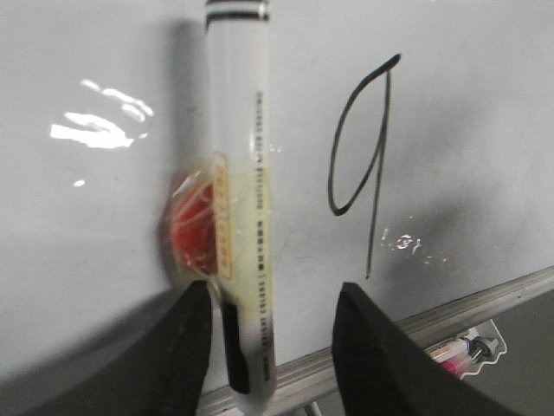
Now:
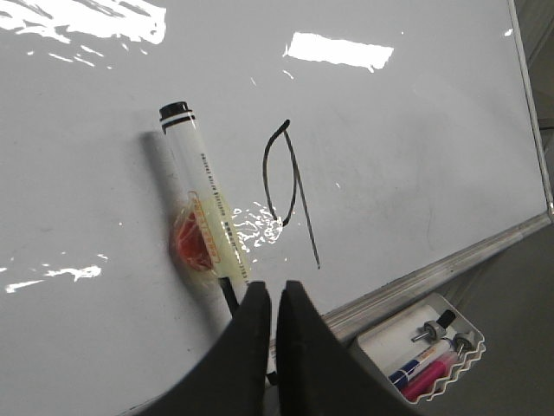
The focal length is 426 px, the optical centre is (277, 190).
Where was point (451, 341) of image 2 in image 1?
[469, 342]
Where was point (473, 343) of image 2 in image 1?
[493, 352]
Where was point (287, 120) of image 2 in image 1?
[398, 55]
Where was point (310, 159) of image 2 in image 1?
[407, 124]
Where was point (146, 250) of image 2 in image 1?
[123, 222]
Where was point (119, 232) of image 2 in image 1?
[81, 188]
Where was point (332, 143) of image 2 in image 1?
[445, 106]
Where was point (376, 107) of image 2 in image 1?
[518, 66]
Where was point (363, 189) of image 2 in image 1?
[460, 179]
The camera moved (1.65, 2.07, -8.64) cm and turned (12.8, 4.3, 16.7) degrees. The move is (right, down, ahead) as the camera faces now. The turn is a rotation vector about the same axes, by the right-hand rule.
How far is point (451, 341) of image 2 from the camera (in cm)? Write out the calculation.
Match in image 1: (469, 342)
Lens distortion: small
Corrected for the turn = (469, 342) rotated by (-12.8, -4.3, -16.7) degrees = (499, 387)
Disparity in x = 499 - 451 = 48 px
Pixels from centre = 499 - 277 = 222 px
Depth = (focal length * move right - pixels from centre * move ahead) / disparity = (426 * 1.65 - 222 * (-8.64)) / 48 = (702.9 - (-1918.08)) / 48 = 2620.98 / 48 = 54.6 cm
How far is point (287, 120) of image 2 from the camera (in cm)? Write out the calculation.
Match in image 1: (398, 55)
Lens distortion: small
Corrected for the turn = (398, 55) rotated by (-12.8, -4.3, -16.7) degrees = (332, 132)
Disparity in x = 332 - 287 = 45 px
Pixels from centre = 332 - 277 = 55 px
Depth = (focal length * move right - pixels from centre * move ahead) / disparity = (426 * 1.65 - 55 * (-8.64)) / 45 = (702.9 - (-475.2)) / 45 = 1178.1 / 45 = 26.2 cm
